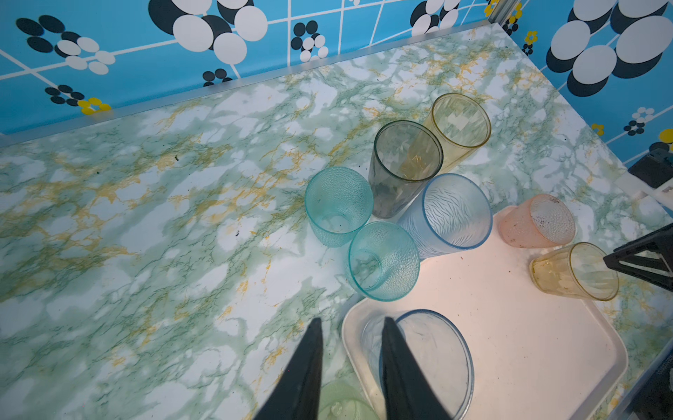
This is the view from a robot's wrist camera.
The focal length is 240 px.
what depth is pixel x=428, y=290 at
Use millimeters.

358 mm

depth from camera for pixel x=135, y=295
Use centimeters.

30.2 cm

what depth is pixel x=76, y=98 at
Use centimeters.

37.4 cm

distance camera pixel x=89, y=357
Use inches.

10.8 in

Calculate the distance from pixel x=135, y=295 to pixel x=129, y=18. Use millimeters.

356 mm

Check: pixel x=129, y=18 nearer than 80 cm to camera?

yep

